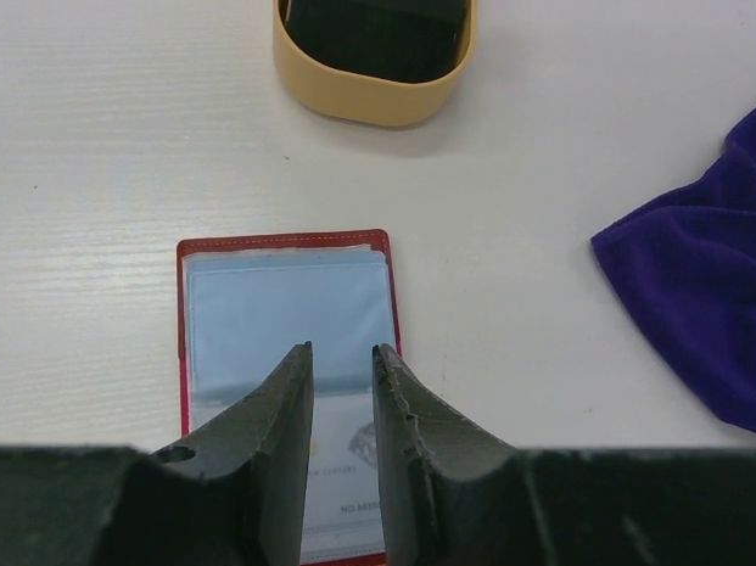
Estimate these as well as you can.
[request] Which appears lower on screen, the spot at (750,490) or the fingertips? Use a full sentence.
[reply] The spot at (750,490) is lower in the image.
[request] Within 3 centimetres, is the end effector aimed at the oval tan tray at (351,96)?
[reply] Yes.
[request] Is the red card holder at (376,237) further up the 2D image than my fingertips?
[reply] Yes.
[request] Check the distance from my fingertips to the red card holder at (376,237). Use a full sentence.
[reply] The red card holder is located 12.9 centimetres from the end effector's fingertips.
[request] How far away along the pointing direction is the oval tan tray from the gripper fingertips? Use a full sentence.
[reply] Moving straight along its axis, the tool tip reaches the level of the oval tan tray after 15.9 centimetres.
